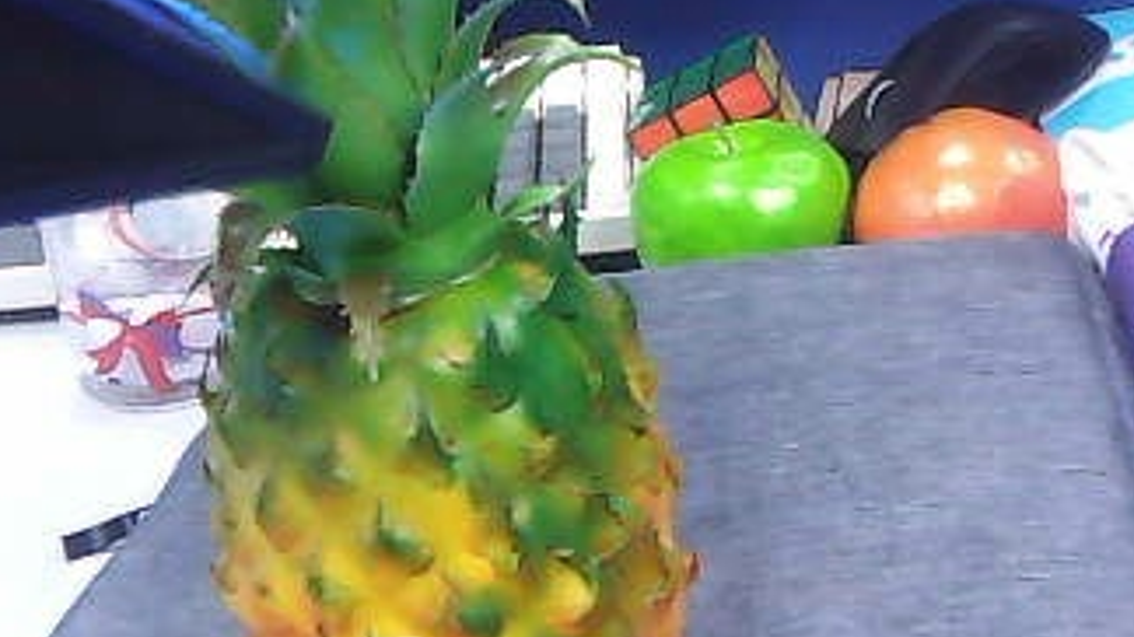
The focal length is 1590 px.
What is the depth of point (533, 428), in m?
0.282
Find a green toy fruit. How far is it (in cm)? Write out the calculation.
Pixel: (733, 190)
Endpoints: (634, 201), (850, 175)
Apparent span = √((850 − 634)² + (201 − 175)²) = 218 px
Physical span ≈ 7.5 cm
Depth = focal length × physical span / apparent span = 1590 × 7.5 / 218 = 54.7 cm
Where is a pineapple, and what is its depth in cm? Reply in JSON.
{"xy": [453, 568], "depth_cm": 28.8}
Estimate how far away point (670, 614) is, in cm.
31.9
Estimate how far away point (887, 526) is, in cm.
39.0
